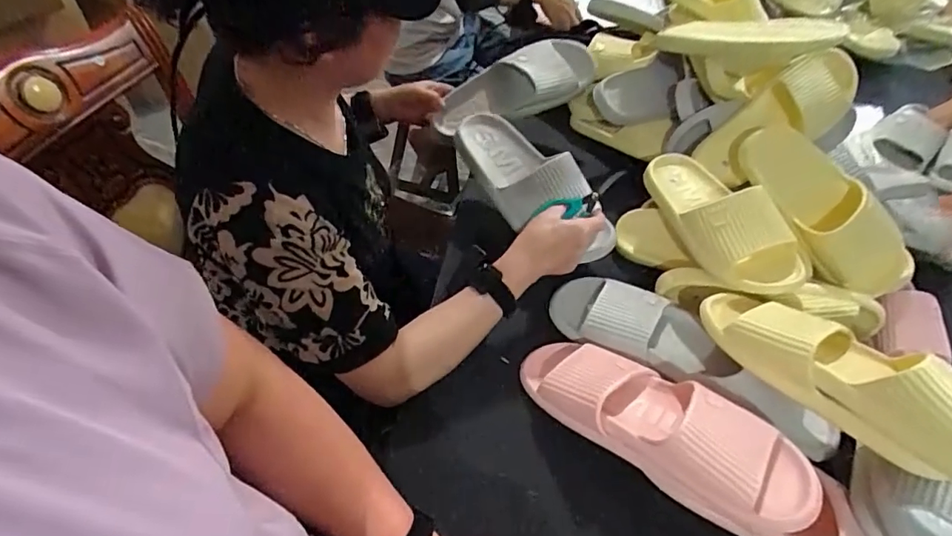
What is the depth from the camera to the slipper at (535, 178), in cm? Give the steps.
Edge pixels: (483, 112), (588, 262)
Real span across the line of sight ≈ 26.5 cm
Span in pixels = √((588 − 483)² + (262 − 112)²) = 183 px
Focal length ≈ 510 px
Depth = focal length × real span ÷ span in pixels = 510 × 26.5 ÷ 183 = 73.9 cm
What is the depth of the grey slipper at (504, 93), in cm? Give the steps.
Edge pixels: (433, 117), (592, 58)
Real span across the line of sight ≈ 29.1 cm
Span in pixels = √((592 − 433)² + (117 − 58)²) = 170 px
Depth = focal length × real span ÷ span in pixels = 510 × 29.1 ÷ 170 = 87.3 cm
